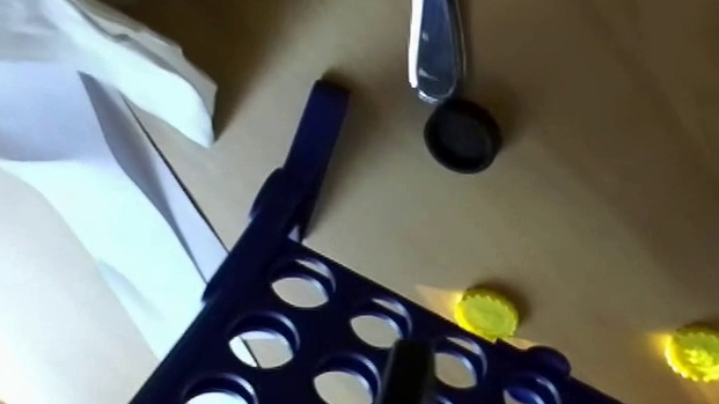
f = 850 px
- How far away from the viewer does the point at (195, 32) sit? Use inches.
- Estimated at 15 in.
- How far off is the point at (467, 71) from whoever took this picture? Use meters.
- Close to 0.33 m.
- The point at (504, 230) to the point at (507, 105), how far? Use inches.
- Just about 3 in.
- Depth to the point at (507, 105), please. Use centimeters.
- That's 33 cm.
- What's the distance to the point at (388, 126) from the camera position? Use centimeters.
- I'd estimate 37 cm.
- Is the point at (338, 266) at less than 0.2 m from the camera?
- nope
